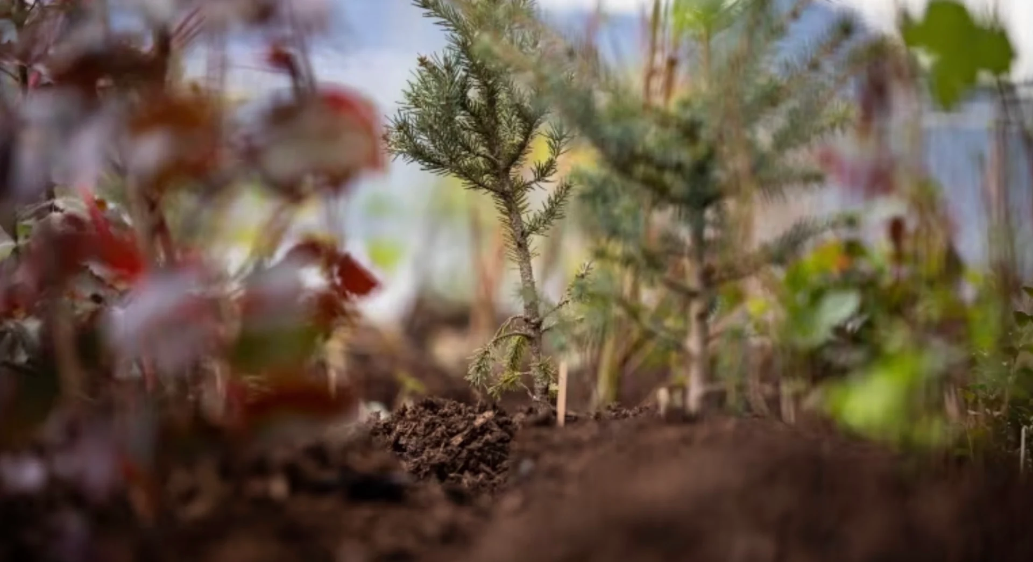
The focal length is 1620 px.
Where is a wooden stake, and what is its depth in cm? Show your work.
Pixel: (562, 396)
Edges: (560, 427), (563, 361)
Apparent size = sqrt((563 - 560)**2 + (427 - 361)**2) = 66 px
True size ~ 4.0 cm
Distance = focal length * true size / apparent size = 1620 * 4.0 / 66 = 98.2 cm
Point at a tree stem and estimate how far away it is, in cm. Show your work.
Pixel: (529, 305)
Edges: (510, 197), (545, 408)
Apparent size = sqrt((545 - 510)**2 + (408 - 197)**2) = 214 px
True size ~ 13.6 cm
Distance = focal length * true size / apparent size = 1620 * 13.6 / 214 = 103.0 cm
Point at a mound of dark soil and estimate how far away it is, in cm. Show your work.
Pixel: (451, 442)
Edges: (373, 426), (508, 455)
Apparent size = sqrt((508 - 373)**2 + (455 - 426)**2) = 138 px
True size ~ 8.7 cm
Distance = focal length * true size / apparent size = 1620 * 8.7 / 138 = 102.1 cm
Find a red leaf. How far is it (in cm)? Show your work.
Pixel: (286, 405)
Edges: (227, 412), (358, 397)
Apparent size = sqrt((358 - 227)**2 + (412 - 397)**2) = 132 px
True size ~ 5.7 cm
Distance = focal length * true size / apparent size = 1620 * 5.7 / 132 = 70.0 cm
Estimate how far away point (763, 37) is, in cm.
82.6
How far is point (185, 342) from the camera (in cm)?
68.7
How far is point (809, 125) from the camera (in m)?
0.81
